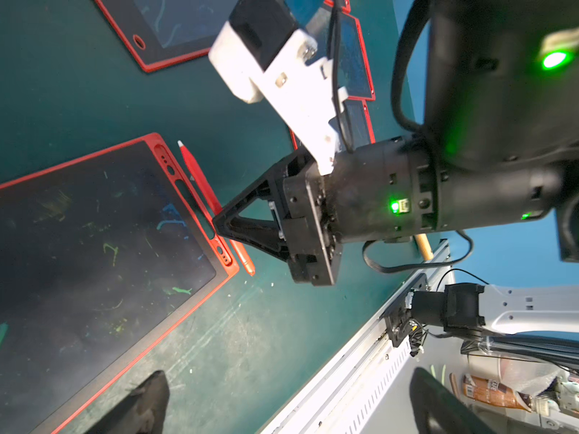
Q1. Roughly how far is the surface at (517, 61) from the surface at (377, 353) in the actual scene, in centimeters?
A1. approx. 43.2 cm

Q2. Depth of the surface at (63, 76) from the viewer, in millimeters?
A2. approx. 185 mm

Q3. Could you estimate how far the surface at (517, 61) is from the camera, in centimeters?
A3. approx. 6.9 cm

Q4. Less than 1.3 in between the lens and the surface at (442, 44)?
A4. nope

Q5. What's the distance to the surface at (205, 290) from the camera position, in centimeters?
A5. approx. 22.9 cm

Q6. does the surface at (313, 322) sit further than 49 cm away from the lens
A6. nope

